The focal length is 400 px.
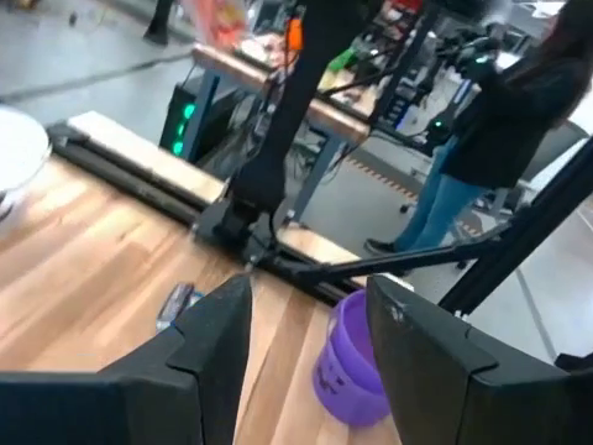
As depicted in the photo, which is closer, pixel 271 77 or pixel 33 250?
pixel 33 250

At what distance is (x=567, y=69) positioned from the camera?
4.959 ft

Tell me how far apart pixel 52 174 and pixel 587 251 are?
4.95m

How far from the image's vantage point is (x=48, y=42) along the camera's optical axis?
295.6 centimetres

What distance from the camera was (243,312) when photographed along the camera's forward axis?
88 mm

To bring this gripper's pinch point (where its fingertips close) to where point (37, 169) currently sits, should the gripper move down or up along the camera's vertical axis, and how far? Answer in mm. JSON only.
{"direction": "up", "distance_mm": 86}

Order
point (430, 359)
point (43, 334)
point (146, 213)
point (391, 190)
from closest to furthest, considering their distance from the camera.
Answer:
point (430, 359)
point (43, 334)
point (146, 213)
point (391, 190)

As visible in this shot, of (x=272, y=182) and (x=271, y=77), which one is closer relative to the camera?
(x=272, y=182)

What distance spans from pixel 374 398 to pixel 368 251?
7.101 feet

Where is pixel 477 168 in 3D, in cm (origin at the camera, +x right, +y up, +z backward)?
(76.9, 22.9, -173.8)

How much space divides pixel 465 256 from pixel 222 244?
0.37 m

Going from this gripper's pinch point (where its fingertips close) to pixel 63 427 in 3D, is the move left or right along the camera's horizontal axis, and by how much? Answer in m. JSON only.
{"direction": "left", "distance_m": 0.026}

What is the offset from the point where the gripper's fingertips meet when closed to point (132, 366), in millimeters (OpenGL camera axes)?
(-29, -2, 51)

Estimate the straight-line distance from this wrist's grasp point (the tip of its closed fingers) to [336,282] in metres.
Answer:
0.60

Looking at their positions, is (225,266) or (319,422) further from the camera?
(225,266)

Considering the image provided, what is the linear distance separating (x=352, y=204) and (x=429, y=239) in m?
0.94

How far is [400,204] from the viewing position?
11.099 feet

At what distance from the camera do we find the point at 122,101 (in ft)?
8.99

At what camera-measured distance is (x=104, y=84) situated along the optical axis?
281.5cm

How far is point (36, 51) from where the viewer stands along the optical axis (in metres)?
2.77

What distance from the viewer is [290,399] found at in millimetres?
499

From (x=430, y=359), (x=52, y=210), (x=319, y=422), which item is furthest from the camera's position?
(x=52, y=210)

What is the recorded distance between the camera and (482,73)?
5.079ft

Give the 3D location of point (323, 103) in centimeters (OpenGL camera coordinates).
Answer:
(10.6, 48.0, -162.3)

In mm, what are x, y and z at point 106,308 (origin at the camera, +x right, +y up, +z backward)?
(-237, -108, -486)

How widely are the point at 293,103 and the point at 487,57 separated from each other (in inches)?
51.99

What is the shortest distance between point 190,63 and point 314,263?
3.73 m
